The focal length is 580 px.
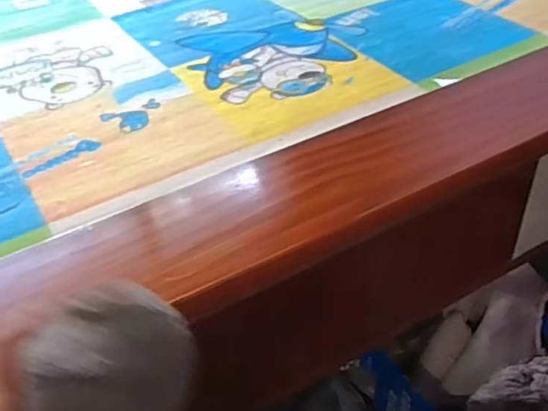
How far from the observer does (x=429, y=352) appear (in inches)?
31.87

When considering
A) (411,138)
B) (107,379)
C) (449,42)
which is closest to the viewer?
(107,379)

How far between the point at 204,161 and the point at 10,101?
27.3 centimetres

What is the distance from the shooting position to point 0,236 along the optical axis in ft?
1.727

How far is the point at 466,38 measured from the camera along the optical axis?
0.759m

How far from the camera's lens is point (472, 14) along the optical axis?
2.672ft

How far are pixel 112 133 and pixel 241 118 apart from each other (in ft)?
0.456

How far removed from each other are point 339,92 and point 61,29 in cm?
42.7

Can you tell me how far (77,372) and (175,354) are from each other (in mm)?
49

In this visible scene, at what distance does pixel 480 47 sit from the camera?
73.7cm

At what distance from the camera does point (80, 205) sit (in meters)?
0.553

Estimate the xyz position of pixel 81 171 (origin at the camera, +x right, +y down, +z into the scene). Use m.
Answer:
(-0.189, -0.028, 0.598)

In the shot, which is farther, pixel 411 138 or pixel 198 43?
pixel 198 43

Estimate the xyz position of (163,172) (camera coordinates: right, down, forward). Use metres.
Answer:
(-0.107, -0.028, 0.590)

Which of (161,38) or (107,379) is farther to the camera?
(161,38)

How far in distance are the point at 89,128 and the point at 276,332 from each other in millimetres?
342

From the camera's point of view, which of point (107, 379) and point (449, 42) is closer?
point (107, 379)

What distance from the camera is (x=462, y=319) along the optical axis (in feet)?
2.596

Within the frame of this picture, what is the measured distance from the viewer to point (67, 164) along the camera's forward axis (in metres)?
0.613

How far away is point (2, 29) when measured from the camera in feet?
2.886

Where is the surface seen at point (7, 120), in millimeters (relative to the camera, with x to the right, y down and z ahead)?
(-295, -87, 686)

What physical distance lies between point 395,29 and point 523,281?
0.415m

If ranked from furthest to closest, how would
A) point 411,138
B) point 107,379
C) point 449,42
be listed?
1. point 449,42
2. point 411,138
3. point 107,379
